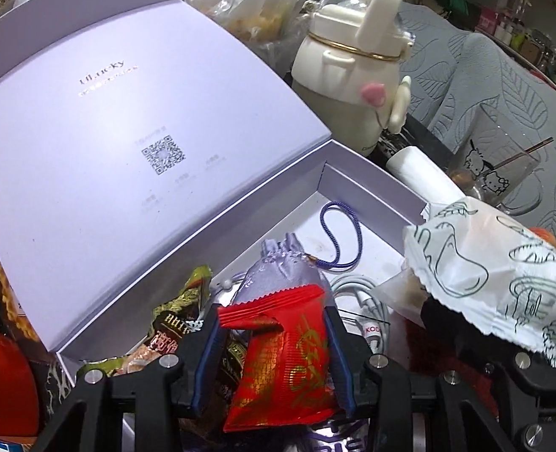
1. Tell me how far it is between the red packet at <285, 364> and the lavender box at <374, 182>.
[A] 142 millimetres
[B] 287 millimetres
A
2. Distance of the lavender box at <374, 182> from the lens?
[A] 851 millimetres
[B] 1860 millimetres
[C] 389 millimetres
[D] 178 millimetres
D
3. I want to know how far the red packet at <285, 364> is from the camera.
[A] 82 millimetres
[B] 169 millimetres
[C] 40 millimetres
A
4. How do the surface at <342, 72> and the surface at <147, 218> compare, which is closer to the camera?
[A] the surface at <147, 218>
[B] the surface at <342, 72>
A
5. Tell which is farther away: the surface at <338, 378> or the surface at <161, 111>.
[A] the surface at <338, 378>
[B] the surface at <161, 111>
B
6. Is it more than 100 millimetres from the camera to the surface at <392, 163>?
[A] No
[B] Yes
B
